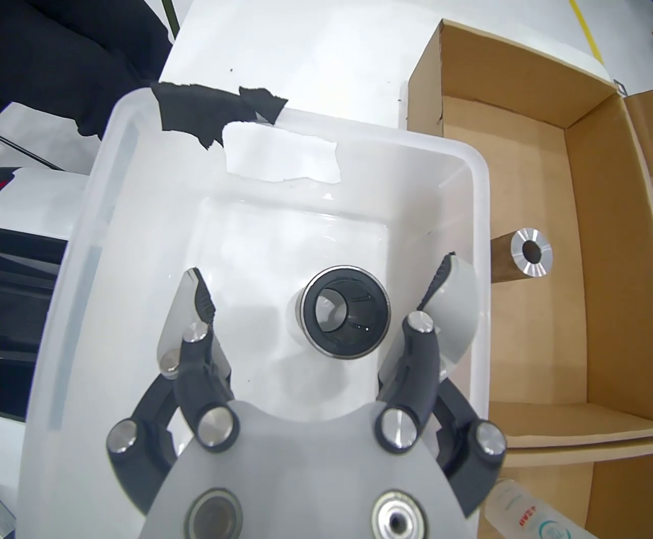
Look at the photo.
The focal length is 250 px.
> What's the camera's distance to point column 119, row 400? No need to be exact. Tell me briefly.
Point column 119, row 400 sits 14 cm from the camera.
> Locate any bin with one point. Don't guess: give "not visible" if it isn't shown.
column 82, row 265
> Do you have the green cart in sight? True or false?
false
